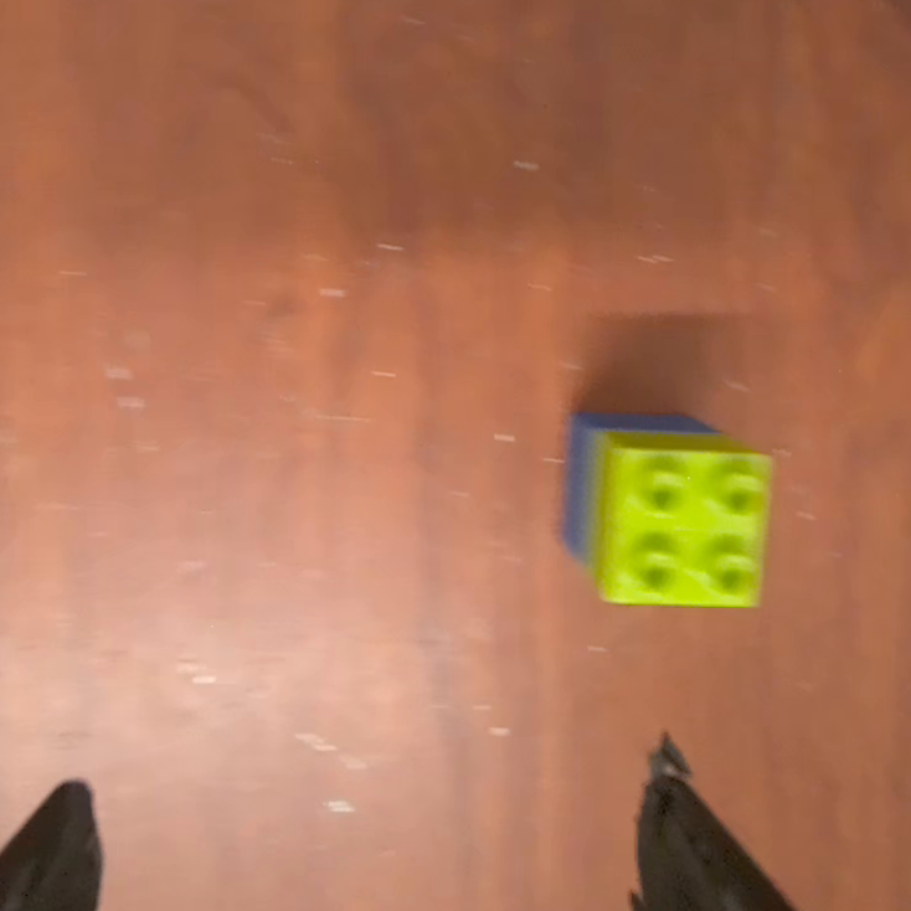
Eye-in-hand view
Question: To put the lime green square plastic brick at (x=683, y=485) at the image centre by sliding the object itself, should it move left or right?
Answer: left

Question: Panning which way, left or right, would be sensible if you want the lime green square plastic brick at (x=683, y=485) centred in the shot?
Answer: right

